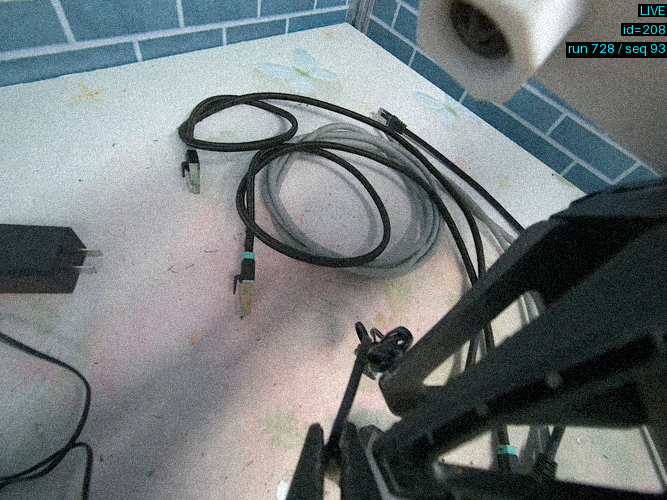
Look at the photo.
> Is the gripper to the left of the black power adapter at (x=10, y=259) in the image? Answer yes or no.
no
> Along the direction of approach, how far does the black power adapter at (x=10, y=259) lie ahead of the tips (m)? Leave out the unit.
0.092
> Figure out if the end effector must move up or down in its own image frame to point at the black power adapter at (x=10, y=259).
up
